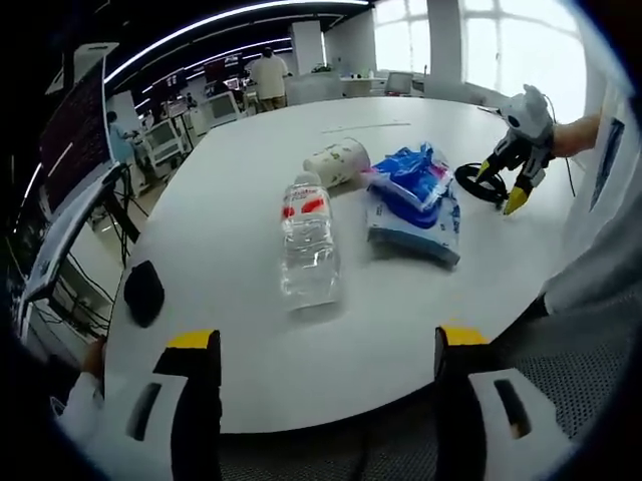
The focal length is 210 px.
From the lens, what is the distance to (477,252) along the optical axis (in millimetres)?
208

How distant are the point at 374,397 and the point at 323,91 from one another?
1.837 meters

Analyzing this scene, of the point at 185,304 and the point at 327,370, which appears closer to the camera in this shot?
the point at 327,370

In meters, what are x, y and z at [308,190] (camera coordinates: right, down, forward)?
(-0.021, -0.050, 0.222)

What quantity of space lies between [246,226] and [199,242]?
0.255 feet

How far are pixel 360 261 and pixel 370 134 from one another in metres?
0.403

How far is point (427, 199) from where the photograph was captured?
0.811ft

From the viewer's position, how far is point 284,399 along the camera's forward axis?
0.129 metres

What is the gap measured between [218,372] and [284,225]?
0.470ft

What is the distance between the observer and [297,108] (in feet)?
2.819

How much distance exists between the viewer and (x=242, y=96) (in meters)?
2.014

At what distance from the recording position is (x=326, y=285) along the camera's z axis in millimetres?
187

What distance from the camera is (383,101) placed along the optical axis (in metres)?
0.879

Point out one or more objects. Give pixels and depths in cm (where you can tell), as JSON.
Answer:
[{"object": "round white table", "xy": [230, 179], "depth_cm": 38.9}, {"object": "coiled black cable", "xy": [482, 187]}, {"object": "pale paper cup", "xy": [337, 161], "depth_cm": 28.4}, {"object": "red label", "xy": [313, 205], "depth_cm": 20.5}]

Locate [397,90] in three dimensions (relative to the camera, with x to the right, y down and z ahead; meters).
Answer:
(1.008, -2.148, 2.420)

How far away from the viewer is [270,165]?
1.336ft

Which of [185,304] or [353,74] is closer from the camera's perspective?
[185,304]

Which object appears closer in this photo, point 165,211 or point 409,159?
point 409,159
